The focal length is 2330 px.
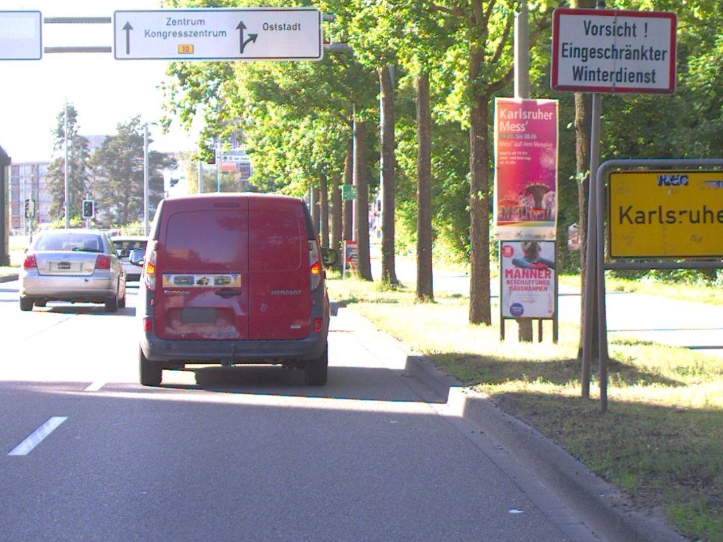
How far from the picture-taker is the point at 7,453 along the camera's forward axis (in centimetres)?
1499

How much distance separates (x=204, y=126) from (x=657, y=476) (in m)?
68.1

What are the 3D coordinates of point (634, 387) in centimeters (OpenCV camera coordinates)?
(215, 92, 1848)

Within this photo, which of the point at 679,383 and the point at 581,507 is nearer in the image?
the point at 581,507

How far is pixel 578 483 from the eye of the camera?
1255 cm

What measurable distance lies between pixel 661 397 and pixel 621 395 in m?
0.41

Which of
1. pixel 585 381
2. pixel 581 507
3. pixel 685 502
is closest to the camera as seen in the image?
pixel 685 502

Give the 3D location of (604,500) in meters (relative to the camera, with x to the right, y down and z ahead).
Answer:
(1.21, 1.13, 11.63)

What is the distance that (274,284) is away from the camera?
20.5 meters

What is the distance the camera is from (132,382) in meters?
21.8

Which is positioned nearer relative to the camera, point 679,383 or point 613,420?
point 613,420

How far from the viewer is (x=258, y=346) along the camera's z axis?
20.4m

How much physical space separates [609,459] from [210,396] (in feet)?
24.3

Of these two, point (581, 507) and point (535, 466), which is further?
point (535, 466)

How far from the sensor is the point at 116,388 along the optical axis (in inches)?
816

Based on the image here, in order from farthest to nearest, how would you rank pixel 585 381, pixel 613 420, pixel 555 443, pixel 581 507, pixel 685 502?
pixel 585 381
pixel 613 420
pixel 555 443
pixel 581 507
pixel 685 502

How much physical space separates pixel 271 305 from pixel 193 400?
1.21 metres

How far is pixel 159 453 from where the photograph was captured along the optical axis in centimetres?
1505

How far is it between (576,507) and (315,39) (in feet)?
144

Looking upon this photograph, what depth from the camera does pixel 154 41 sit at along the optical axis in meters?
55.6

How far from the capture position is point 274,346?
20444 millimetres

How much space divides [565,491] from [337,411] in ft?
18.0

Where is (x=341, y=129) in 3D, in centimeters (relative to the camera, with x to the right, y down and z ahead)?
(-60, -435, 7226)
